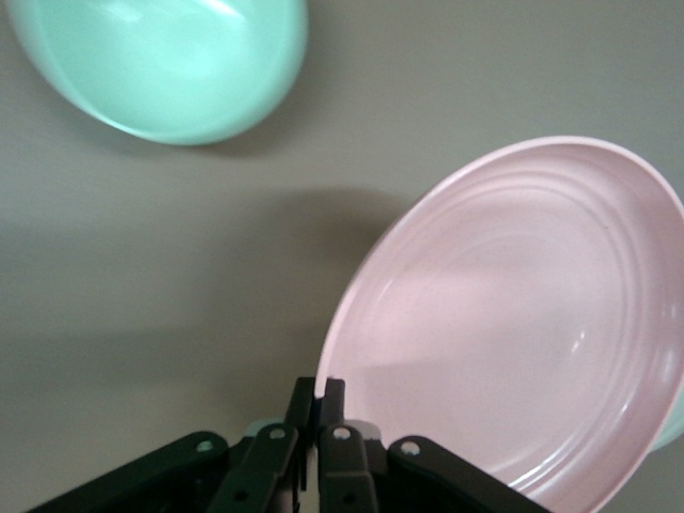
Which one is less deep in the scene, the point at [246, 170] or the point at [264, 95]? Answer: The point at [264, 95].
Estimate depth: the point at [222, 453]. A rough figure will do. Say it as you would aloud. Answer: Eleven centimetres.
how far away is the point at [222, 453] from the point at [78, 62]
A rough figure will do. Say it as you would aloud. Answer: Twenty-three centimetres.
